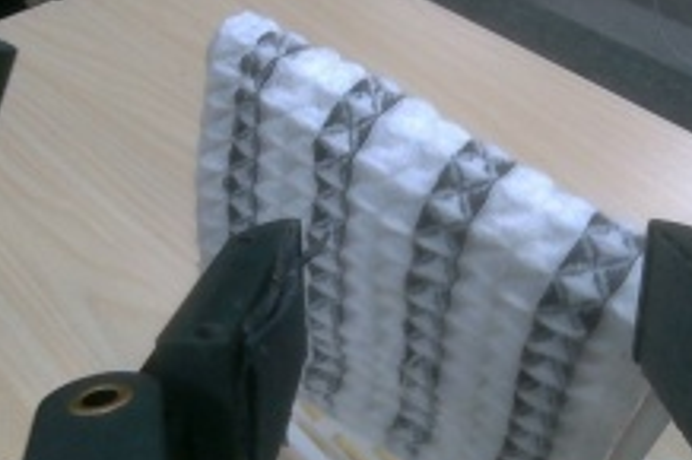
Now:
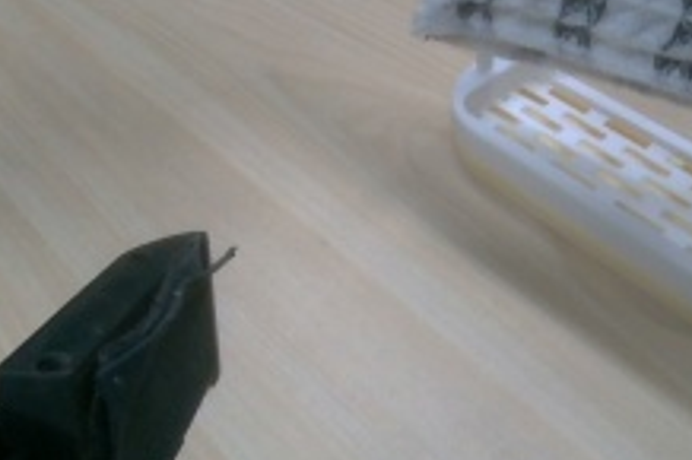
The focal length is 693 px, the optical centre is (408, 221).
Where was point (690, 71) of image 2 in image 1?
[412, 450]
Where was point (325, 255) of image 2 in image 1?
out of view
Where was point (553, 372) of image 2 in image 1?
out of view
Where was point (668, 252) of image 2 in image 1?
out of view
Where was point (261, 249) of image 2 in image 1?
out of view
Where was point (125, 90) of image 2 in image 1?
out of view
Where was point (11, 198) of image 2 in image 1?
out of view
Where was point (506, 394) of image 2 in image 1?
out of view
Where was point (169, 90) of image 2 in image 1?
out of view
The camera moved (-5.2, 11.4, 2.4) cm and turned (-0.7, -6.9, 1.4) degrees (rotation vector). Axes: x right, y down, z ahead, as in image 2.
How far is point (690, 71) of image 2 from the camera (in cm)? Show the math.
In image 1: (412, 450)
Lens distortion: small
With the camera's turn undone = (412, 450) rotated by (0.7, 6.9, -1.4) degrees = (501, 441)
Disparity in y = 441 - 71 = 370 px
Pixels from centre = 441 - 221 = 220 px
Depth = (focal length · move down - pixels from centre · move ahead) / disparity = (693 · 11.4 - 220 · 2.4) / 370 = (7900.2 - 528) / 370 = 7372.2 / 370 = 19.9 cm
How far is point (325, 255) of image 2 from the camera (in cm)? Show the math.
In image 1: out of view, so can't triangulate
Depth ≈ 27.3 cm
